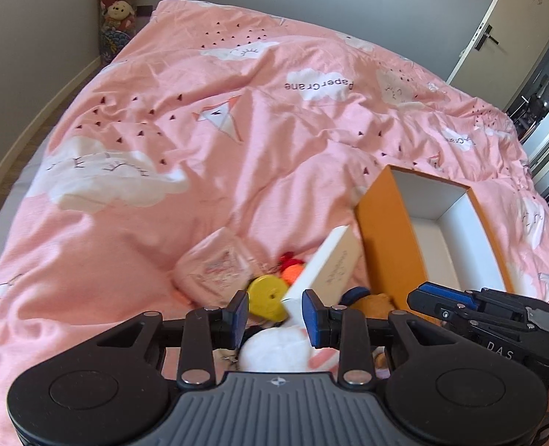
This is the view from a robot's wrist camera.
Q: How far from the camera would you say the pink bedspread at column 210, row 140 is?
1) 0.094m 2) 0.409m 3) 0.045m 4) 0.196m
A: 2)
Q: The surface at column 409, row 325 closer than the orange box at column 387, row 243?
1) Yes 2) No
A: 1)
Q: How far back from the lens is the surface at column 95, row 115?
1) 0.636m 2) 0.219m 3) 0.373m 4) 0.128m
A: 3)
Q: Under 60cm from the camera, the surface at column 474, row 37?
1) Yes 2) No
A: 2)
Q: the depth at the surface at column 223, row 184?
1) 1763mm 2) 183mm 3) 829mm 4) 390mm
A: 4)
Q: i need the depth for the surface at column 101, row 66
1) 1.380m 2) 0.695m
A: 1)
